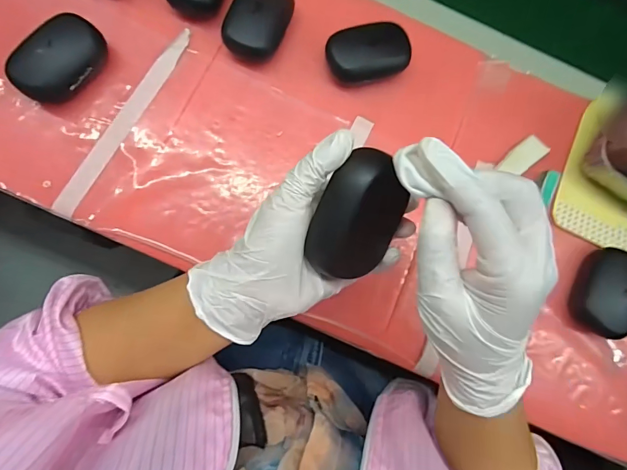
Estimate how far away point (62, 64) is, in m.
0.333
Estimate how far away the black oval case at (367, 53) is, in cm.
38.3
